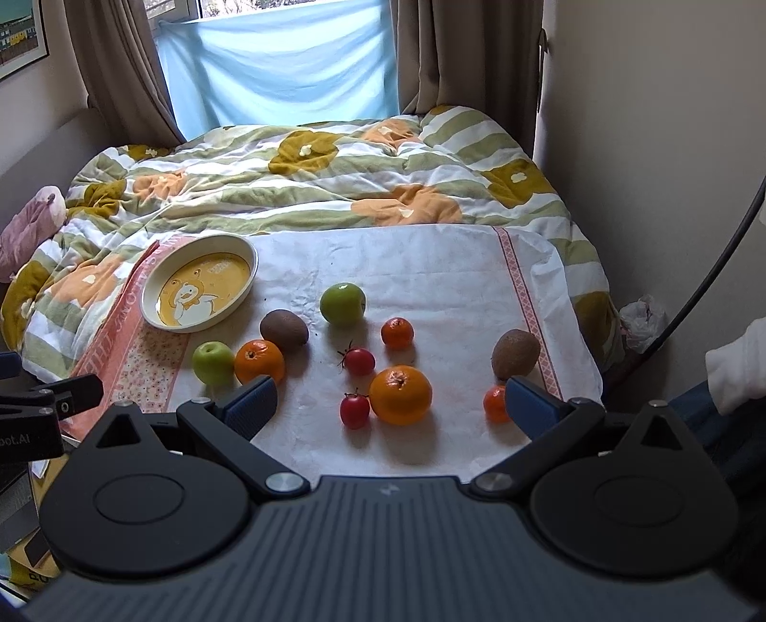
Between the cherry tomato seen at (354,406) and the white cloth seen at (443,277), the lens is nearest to the cherry tomato.
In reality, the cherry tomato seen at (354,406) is 3.0 cm wide.
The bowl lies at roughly 49.7 cm from the camera.
